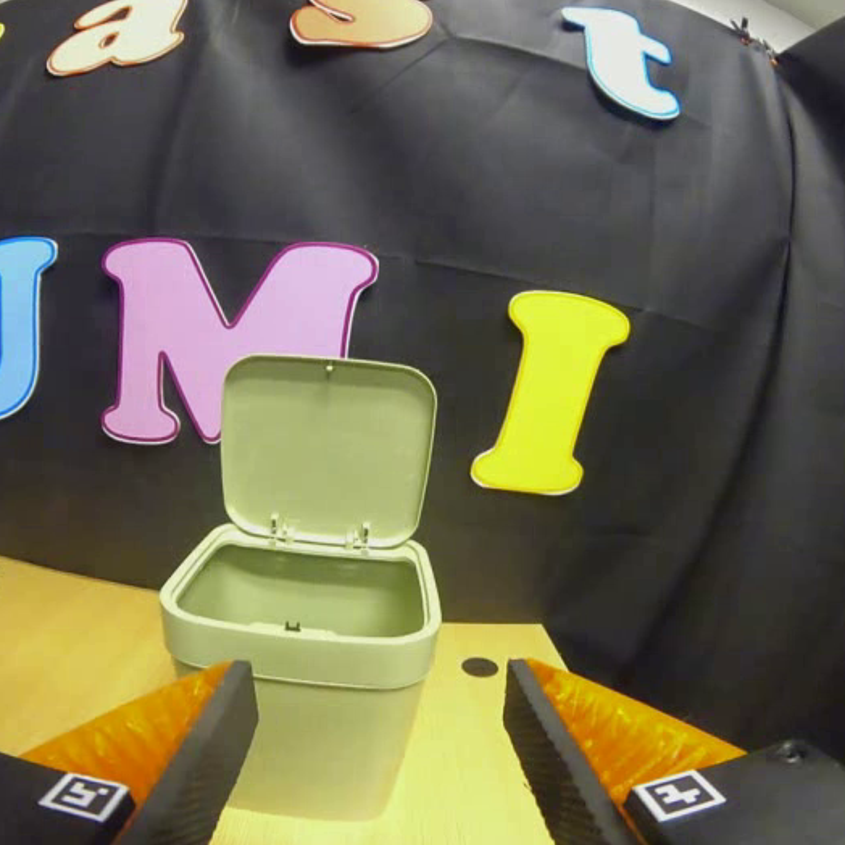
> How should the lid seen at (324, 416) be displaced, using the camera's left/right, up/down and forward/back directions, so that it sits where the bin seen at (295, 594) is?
4.4cm left, 21.0cm down, 8.8cm forward
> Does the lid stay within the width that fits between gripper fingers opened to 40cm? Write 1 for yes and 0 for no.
1
